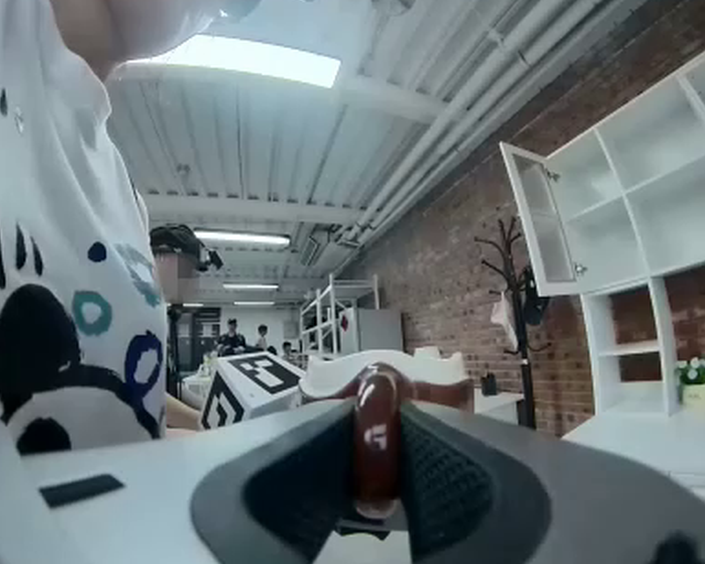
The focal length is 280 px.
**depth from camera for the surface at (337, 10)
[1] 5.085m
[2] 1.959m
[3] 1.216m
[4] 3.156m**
[3] 1.216m

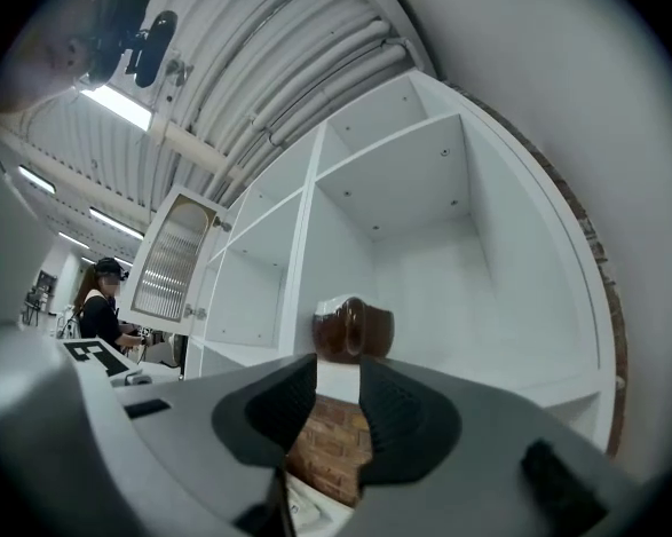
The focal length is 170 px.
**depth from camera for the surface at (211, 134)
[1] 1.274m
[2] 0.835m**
[1] 1.274m

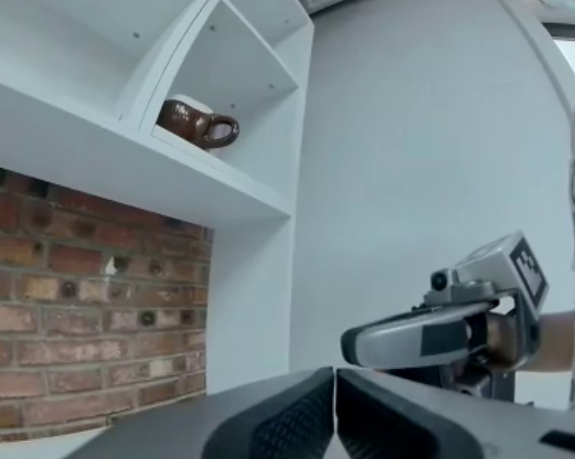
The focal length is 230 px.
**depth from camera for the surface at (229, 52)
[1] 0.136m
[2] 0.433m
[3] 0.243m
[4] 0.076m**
[2] 0.433m

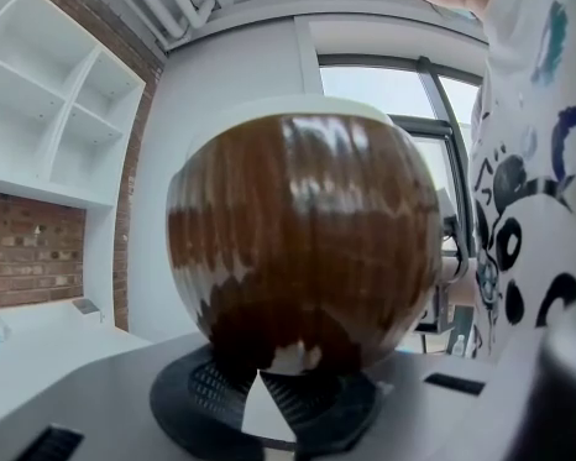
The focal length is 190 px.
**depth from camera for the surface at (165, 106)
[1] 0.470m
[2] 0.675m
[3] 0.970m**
[3] 0.970m

